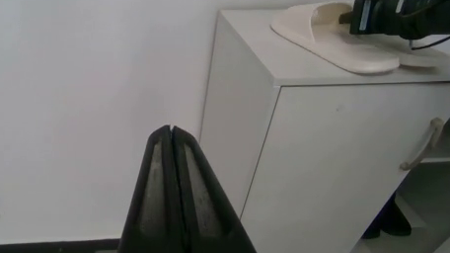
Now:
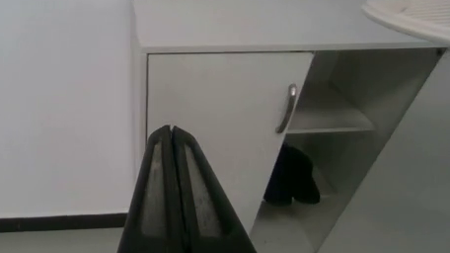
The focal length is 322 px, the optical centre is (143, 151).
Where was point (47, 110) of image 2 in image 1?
[106, 131]
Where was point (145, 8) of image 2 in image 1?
[243, 25]
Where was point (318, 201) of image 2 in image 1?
[409, 233]
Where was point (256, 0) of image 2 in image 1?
hidden
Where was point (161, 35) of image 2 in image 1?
[290, 62]
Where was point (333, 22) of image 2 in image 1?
out of view
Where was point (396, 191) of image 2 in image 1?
out of view
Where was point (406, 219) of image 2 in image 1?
out of view
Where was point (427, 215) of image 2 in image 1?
out of view
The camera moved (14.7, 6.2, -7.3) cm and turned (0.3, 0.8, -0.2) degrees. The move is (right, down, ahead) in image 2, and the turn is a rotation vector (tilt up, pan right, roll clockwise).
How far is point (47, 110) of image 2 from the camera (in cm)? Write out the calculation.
Same point in image 1: (106, 131)
Lens distortion: small
With the camera's turn undone = (106, 131) rotated by (-0.3, -0.8, 0.2) degrees = (102, 133)
Parallax in x = 102 - 47 = 55 px
Pixels from centre = 102 - 143 = -41 px
Depth = (focal length * move right - pixels from centre * move ahead) / parallax = (322 * 14.7 - (-41) * (-7.3)) / 55 = (4733.4 - 299.3) / 55 = 4434.1 / 55 = 80.6 cm
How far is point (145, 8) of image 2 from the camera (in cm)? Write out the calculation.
Same point in image 1: (243, 25)
Lens distortion: small
With the camera's turn undone = (243, 25) rotated by (-0.3, -0.8, 0.2) degrees = (238, 28)
Parallax in x = 238 - 145 = 93 px
Pixels from centre = 238 - 143 = 95 px
Depth = (focal length * move right - pixels from centre * move ahead) / parallax = (322 * 14.7 - 95 * (-7.3)) / 93 = (4733.4 - (-693.5)) / 93 = 5426.9 / 93 = 58.4 cm
